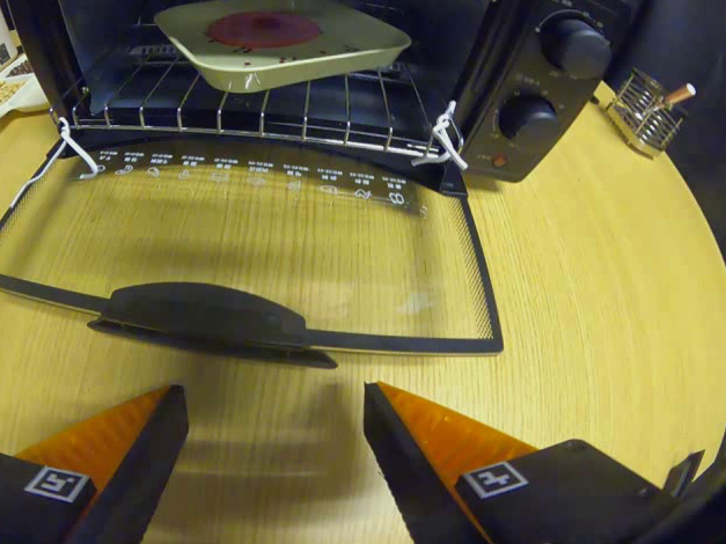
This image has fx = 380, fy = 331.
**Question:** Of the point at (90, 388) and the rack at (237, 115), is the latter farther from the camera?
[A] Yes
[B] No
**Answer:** A

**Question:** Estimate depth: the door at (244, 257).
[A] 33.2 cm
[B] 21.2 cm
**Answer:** B

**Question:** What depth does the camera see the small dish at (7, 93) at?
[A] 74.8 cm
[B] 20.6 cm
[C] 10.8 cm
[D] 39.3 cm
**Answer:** B

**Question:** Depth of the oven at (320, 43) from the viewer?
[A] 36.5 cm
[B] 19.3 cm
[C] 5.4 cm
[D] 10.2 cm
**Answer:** B

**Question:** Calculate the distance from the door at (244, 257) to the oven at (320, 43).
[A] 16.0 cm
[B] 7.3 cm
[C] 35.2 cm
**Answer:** A

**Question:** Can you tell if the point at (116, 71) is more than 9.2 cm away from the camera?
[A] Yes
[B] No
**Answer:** A

